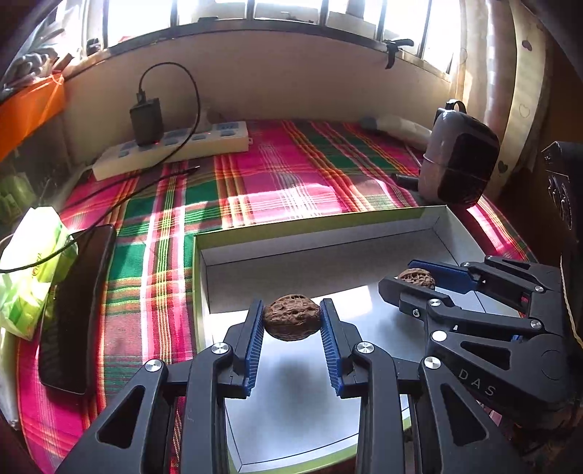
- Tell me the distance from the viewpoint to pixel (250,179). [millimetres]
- ~243 millimetres
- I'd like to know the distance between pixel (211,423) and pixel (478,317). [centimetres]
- ~11.6 centimetres
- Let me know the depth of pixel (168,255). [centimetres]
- ~16.8 centimetres
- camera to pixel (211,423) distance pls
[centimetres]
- ~4.3 centimetres
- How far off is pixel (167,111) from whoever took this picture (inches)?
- ~12.2 inches
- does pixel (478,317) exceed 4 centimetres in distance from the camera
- Yes
